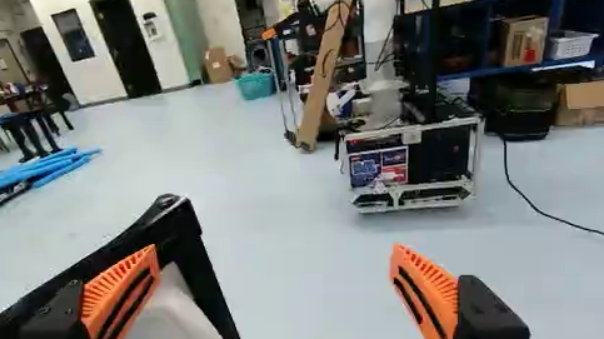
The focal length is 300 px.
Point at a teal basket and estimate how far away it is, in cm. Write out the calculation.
Position in the image: (255, 85)
Edge pixels: (239, 87), (273, 84)
Apparent size = sqrt((273 - 239)^2 + (87 - 84)^2) = 34 px
True size ≈ 48.2 cm
Depth = focal length * true size / apparent size = 300 * 48.2 / 34 = 425.3 cm
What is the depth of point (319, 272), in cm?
120.4
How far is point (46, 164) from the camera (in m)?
2.972
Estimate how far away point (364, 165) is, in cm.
133.8
